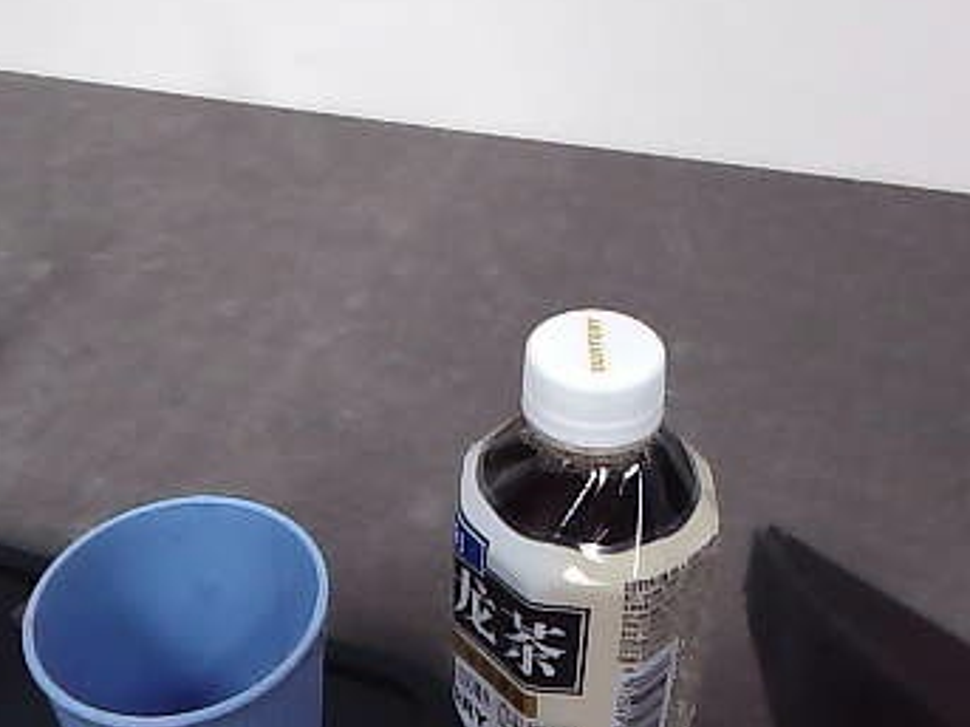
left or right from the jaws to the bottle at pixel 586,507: right
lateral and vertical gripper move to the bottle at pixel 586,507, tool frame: right 1.9 inches; down 3.0 inches
